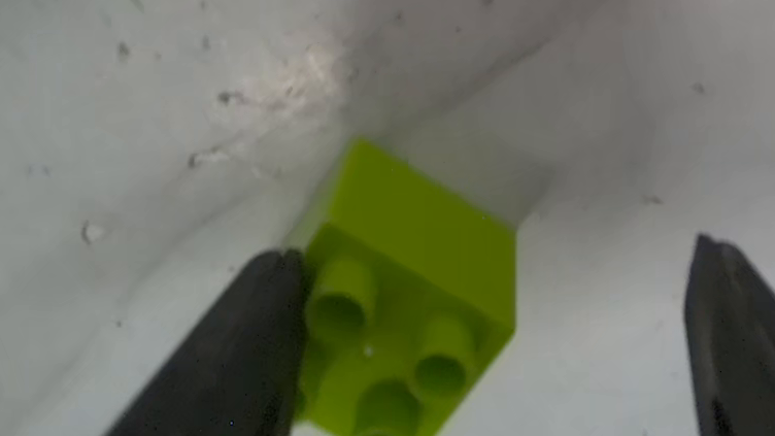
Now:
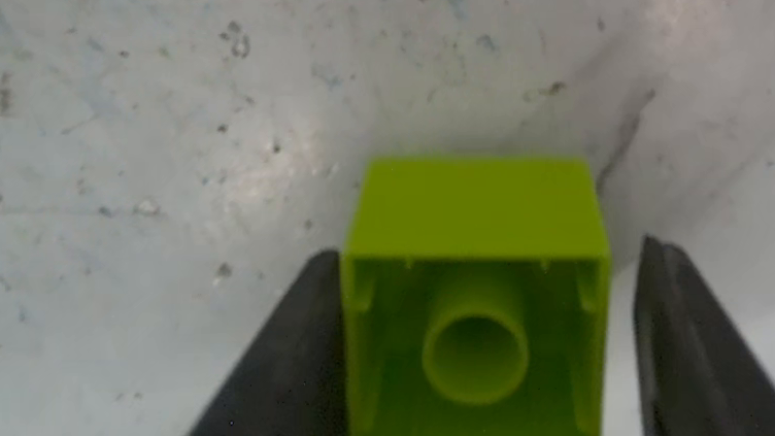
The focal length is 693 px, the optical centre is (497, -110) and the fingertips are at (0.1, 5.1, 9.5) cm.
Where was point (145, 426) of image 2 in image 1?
[55, 201]
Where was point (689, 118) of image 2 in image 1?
out of view
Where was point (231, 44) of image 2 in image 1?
out of view
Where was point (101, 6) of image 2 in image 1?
out of view
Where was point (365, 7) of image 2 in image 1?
out of view
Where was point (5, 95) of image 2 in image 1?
out of view
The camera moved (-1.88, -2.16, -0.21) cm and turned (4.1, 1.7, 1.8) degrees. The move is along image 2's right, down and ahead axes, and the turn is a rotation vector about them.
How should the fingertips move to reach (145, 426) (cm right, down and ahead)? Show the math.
In image 1: (55, 201)
Lens distortion: small, but non-square pixels can throw off triangulation
Depth by eye ≈ 11.1 cm
Right of the camera ≈ -5.6 cm
Down from the camera ≈ 8.0 cm
Offset = (right, down, depth) - fingertips = (-5.6, 8.0, 11.1) - (0.1, 5.1, 9.5) = (-5.7, 2.9, 1.6) cm
Is that point where the fingertips would close? no
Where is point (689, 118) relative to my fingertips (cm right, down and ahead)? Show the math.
In image 1: out of view, so can't triangulate
Depth by eye ≈ 10.1 cm
Right of the camera ≈ 2.8 cm
Down from the camera ≈ 3.1 cm
Offset = (right, down, depth) - fingertips = (2.8, 3.1, 10.1) - (0.1, 5.1, 9.5) = (2.7, -2.0, 0.6) cm
Is that point where the fingertips would close? maybe
